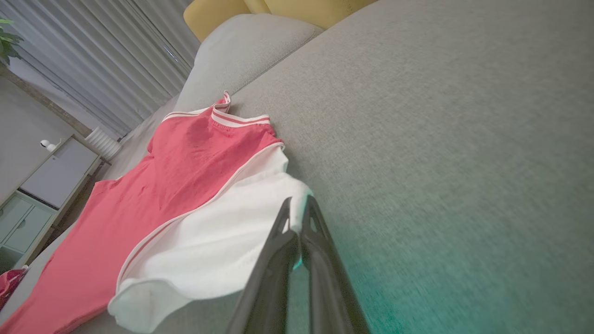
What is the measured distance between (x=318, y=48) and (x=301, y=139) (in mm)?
206

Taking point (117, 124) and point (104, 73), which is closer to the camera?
point (104, 73)

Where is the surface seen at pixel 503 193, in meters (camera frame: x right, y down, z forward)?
(0.101, 0.004, 0.109)

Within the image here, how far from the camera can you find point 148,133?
8.676ft

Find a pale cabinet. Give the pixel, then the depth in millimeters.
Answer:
[51, 181], 1939 millimeters

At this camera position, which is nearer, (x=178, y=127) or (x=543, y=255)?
(x=543, y=255)

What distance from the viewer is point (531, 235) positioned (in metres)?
0.095

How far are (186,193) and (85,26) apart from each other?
157.21 inches

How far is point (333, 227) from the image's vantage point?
140 millimetres

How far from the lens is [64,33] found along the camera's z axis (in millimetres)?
2613

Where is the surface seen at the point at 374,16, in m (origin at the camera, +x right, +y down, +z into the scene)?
(0.107, -0.238, 0.313)

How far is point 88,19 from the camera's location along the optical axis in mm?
2595

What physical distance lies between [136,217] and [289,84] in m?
0.236

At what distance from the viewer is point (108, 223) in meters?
0.277

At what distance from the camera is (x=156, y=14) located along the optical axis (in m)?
2.731

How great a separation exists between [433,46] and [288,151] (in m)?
0.160

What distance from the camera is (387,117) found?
0.171 meters

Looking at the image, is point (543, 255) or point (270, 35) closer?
point (543, 255)
